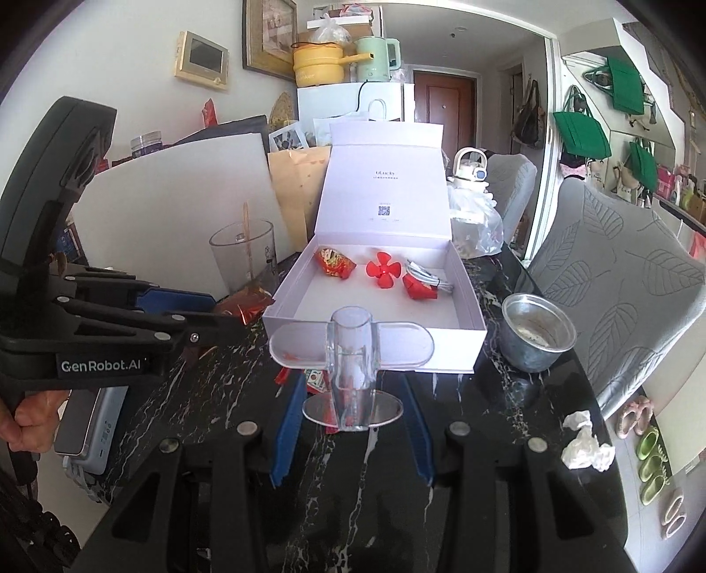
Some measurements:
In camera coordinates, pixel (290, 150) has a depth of 42.9 centimeters.
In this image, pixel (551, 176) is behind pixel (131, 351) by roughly 134.5 centimeters.
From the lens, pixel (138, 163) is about 22.8 centimeters away.
